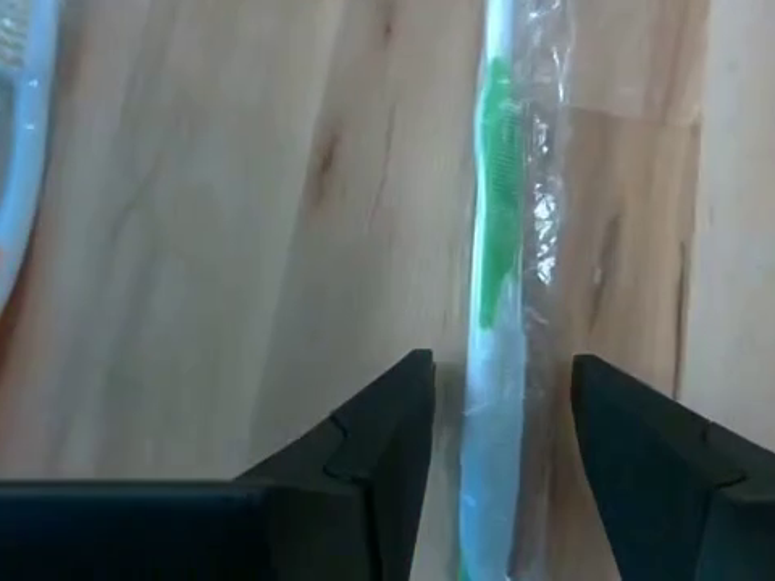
Input: What horizontal-and-vertical displacement aligns the gripper with the orange toothbrush located at 15,213?
Output: That's 10.3 cm left and 3.4 cm up.
